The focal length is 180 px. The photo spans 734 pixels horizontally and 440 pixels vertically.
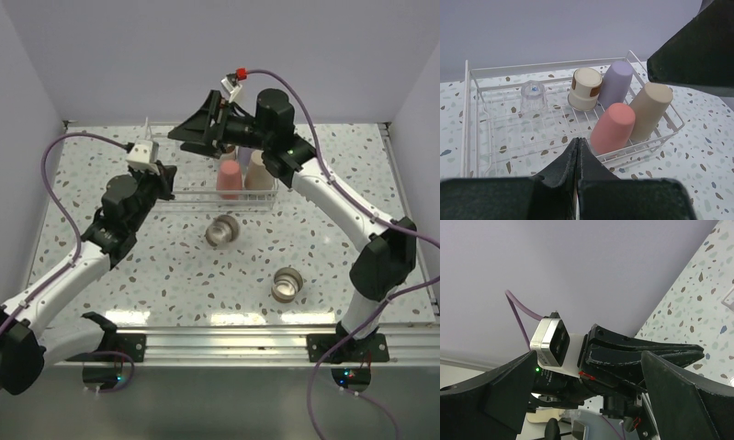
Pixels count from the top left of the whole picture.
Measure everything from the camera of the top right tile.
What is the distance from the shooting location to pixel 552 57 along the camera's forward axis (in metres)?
0.576

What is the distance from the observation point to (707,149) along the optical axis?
511 mm

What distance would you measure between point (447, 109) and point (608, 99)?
15.52 inches

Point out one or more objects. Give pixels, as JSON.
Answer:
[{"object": "thin wire dish rack", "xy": [545, 68]}]

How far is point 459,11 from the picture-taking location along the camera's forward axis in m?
0.395

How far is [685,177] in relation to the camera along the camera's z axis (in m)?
0.442

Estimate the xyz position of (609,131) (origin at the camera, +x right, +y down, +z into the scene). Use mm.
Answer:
(36, 38, 334)

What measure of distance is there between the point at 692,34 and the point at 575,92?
33.2 centimetres

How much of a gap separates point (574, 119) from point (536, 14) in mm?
291

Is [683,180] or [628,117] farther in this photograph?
[683,180]

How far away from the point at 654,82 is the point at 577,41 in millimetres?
522

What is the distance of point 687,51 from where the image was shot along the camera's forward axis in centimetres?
9.0

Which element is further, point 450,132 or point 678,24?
point 678,24

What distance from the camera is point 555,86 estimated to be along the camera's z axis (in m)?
0.548

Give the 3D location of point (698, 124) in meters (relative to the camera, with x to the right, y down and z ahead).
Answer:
(0.347, 0.042, 0.567)

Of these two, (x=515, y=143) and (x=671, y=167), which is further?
(x=671, y=167)

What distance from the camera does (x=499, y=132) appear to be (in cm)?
42.1

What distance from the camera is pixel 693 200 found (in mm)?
410
